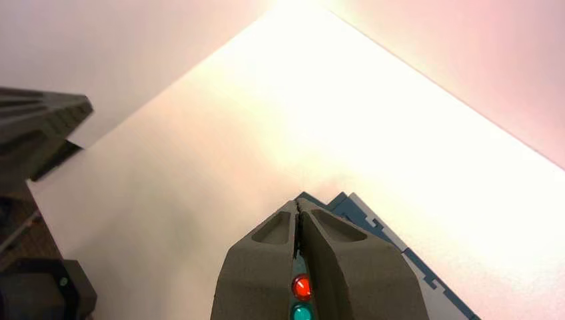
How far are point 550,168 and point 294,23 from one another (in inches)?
21.72

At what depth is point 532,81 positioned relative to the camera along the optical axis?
1.311ft

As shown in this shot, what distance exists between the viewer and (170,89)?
61.7 centimetres

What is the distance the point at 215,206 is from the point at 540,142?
54.3cm

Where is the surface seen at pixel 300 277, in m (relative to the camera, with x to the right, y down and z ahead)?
(0.028, 0.148, 0.360)

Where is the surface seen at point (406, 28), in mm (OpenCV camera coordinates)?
(230, -240, 507)

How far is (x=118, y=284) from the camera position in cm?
47.3

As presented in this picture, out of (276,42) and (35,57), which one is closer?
(35,57)

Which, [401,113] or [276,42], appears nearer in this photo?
[401,113]

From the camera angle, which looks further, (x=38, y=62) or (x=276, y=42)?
(x=276, y=42)

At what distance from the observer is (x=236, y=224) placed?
48.6cm

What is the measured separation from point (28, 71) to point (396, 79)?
2.053 ft

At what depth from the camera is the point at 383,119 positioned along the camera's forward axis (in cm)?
52.5

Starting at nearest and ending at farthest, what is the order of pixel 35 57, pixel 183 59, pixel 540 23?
pixel 540 23, pixel 35 57, pixel 183 59

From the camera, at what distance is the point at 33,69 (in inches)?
16.87

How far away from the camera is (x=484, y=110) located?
1.603 feet

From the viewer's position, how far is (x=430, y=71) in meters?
0.525

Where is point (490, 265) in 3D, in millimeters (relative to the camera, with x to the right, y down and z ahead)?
(314, 153, 415)

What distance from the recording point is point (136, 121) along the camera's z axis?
596 mm

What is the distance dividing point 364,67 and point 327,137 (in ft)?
0.579

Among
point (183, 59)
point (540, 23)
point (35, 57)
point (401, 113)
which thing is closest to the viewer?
point (540, 23)

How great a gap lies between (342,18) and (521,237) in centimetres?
52.4

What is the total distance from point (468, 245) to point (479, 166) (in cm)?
13.5
